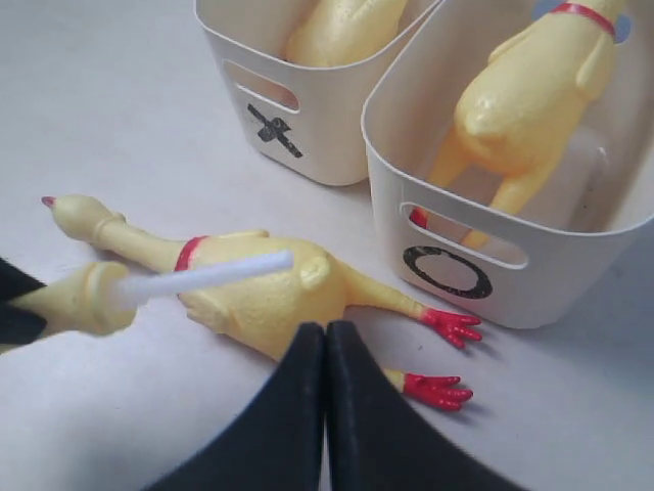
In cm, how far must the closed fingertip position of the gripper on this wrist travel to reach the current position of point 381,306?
27.5

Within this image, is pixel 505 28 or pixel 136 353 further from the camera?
pixel 505 28

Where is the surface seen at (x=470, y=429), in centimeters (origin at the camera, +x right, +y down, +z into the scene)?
(9.8, 13.9, 34.4)

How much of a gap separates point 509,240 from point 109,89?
502mm

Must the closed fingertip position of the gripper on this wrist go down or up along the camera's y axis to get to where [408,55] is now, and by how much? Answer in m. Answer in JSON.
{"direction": "up", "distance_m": 0.150}

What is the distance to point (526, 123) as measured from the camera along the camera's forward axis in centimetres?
33.5

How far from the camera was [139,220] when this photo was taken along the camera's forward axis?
0.48 metres

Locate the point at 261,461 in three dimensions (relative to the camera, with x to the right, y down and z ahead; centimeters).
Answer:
(-0.8, 3.1, 6.5)

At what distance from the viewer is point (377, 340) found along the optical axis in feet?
1.26

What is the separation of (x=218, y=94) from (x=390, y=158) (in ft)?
0.86

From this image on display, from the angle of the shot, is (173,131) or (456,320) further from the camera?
(173,131)

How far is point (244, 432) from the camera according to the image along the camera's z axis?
7.3 cm

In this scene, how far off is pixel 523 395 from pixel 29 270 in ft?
1.38

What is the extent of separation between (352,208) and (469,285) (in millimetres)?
149

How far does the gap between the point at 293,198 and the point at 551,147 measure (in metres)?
0.23

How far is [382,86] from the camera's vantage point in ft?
1.10

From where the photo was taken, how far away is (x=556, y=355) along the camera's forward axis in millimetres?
367

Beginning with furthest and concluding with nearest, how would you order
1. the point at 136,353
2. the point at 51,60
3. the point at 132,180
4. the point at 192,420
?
the point at 51,60 → the point at 132,180 → the point at 136,353 → the point at 192,420

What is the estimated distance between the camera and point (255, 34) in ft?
1.56

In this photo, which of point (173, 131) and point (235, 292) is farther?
point (173, 131)

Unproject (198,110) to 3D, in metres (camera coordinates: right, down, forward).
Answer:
(-0.140, -0.124, 0.558)

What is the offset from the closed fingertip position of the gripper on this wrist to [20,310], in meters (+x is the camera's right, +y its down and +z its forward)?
(-0.139, 0.008, 0.113)

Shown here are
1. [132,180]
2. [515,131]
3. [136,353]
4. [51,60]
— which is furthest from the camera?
[51,60]

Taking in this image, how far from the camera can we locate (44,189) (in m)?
0.51

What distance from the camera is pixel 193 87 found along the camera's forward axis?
22.92 inches

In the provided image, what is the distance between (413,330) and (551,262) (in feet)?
0.44

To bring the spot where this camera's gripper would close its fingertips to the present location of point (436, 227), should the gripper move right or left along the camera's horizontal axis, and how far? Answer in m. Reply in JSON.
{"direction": "right", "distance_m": 0.077}
